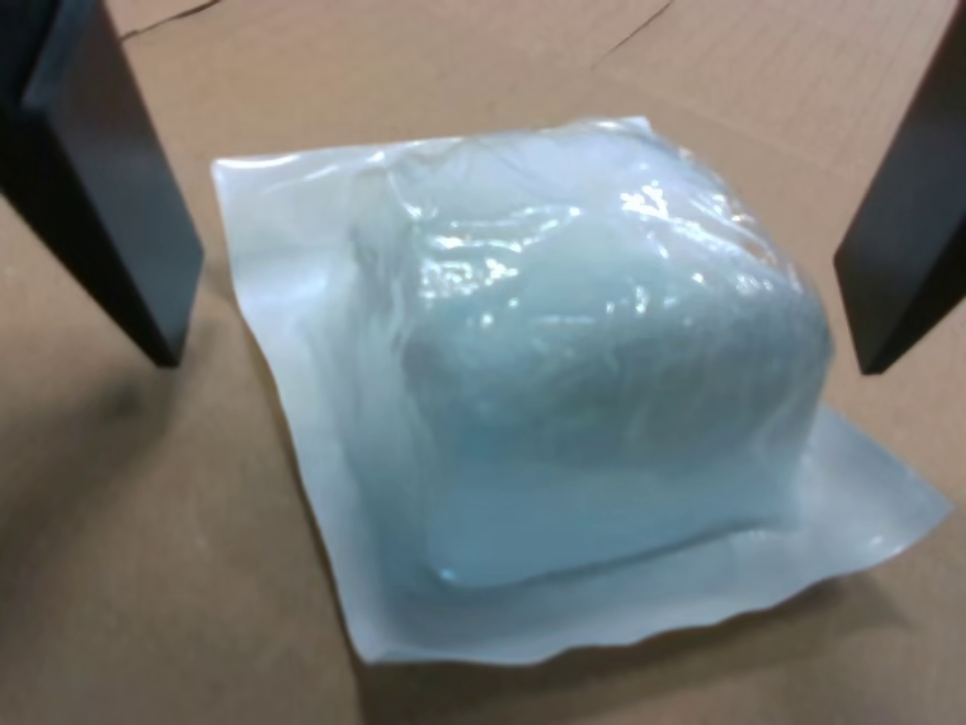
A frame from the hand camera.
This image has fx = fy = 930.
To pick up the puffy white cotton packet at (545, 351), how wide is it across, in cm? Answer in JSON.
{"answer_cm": 6.3}

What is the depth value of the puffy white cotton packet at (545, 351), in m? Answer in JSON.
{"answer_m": 0.091}

